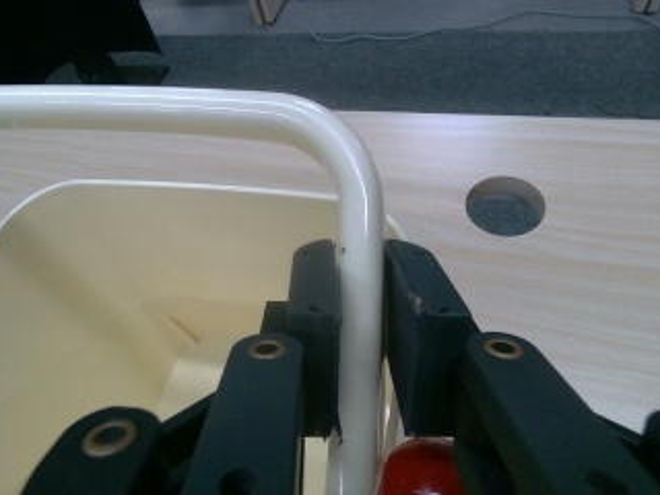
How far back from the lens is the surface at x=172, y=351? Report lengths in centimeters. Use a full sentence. The distance between the lens and the surface at x=172, y=351 is 26.3 centimeters.
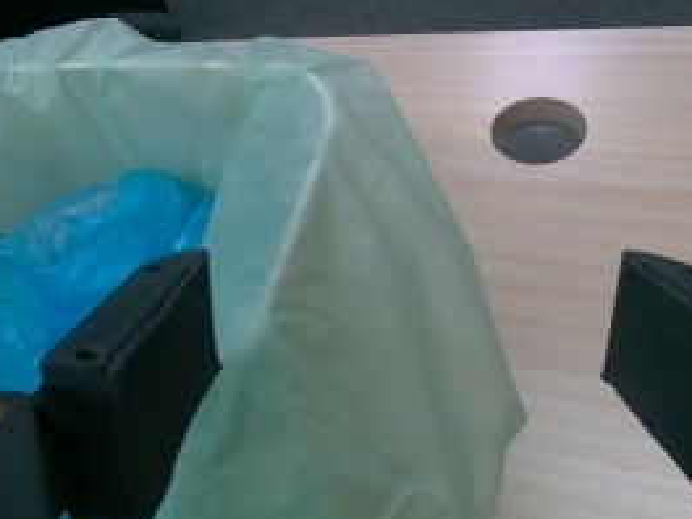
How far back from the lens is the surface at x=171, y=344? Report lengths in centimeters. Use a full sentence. The distance between the lens and the surface at x=171, y=344 is 7.5 centimeters.
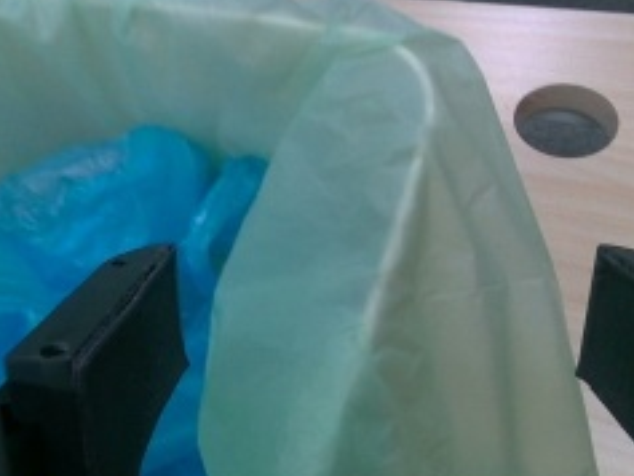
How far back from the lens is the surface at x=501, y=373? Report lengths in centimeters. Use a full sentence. The distance between the lens and the surface at x=501, y=373 is 11.1 centimeters.
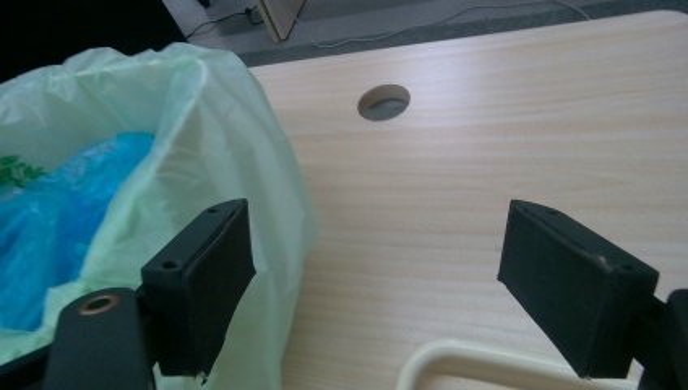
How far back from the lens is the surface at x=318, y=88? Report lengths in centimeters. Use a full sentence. The distance between the lens and the surface at x=318, y=88 is 37.3 centimeters.
